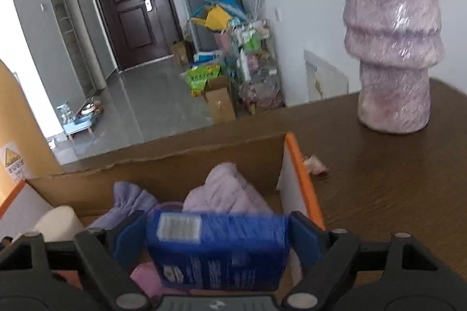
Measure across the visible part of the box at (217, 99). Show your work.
True span ≈ 17.0 cm
Endpoints: (206, 101), (230, 97)
Span in pixels = √((230 - 206)² + (101 - 97)²) = 24 px
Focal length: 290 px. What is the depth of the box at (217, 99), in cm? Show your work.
Depth = focal length × true span / span in pixels = 290 × 17.0 / 24 = 205.4 cm
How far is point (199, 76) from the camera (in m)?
2.60
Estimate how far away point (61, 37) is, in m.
2.84
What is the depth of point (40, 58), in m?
2.35
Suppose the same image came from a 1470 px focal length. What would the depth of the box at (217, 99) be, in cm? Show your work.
Depth = focal length × true span / span in pixels = 1470 × 17.0 / 24 = 1041.2 cm
